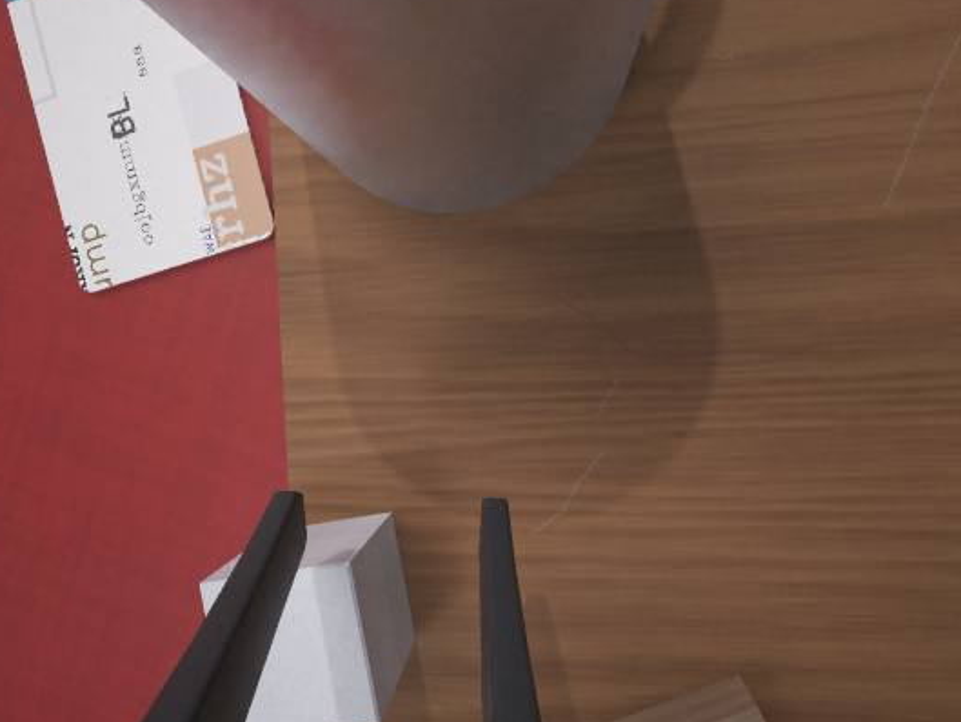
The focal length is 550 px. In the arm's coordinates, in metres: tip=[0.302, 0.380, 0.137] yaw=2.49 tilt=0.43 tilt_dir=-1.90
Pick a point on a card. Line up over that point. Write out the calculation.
Card: at (131, 126)
Going straight down, the gripper lands at: (435, 466)
Gap right in the image ≈ -0.080 m
Gap up in the image ≈ 0.080 m
Image right, in the arm's axes = (cos(yaw), sin(yaw)) = (cos(2.49), sin(2.49)) = (-0.795, 0.606)
Image up, in the arm's axes = (-sin(yaw), cos(yaw)) = (-0.606, -0.795)
Move = gap right × image right + gap up × image up = -0.080 × (-0.795, 0.606) + 0.080 × (-0.606, -0.795) = (0.015, -0.112) m
New position = tip + move = (0.302, 0.380) + (0.015, -0.112) = (0.317, 0.268) m
Length of the move = √(0.015² + (-0.112)²) = 0.113 m
Lined up before moving (within 0.02 m)? 0.113 ≥ 0.02, so no
